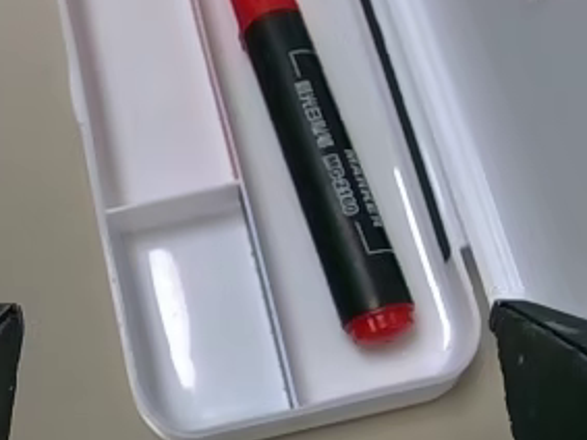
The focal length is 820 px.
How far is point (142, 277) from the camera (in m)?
0.220
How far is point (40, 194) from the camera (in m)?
0.233
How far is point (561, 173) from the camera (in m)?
0.171
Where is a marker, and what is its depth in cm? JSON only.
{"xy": [316, 144], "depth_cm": 21.4}
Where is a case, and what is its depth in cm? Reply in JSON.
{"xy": [98, 15], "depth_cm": 24.7}
